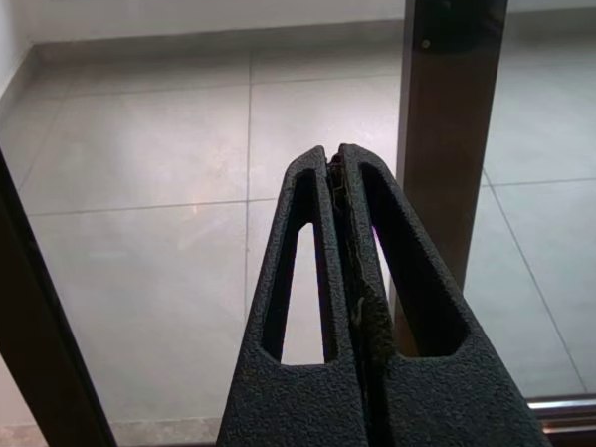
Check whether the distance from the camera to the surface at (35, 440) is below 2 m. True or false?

true

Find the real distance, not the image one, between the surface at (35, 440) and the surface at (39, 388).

0.370 m

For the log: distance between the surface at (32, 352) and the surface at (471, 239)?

0.523 m

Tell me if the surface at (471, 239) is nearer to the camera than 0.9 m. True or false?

true

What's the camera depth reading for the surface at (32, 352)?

0.761 m

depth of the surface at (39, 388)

0.811 m

